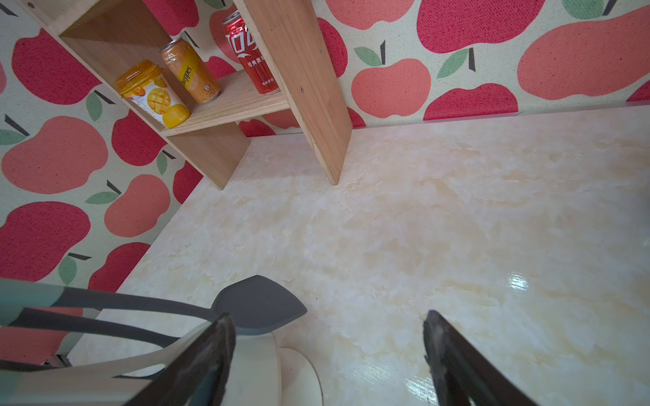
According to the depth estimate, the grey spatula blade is 0.258 m from the camera.
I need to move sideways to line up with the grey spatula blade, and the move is 0.074 m left.
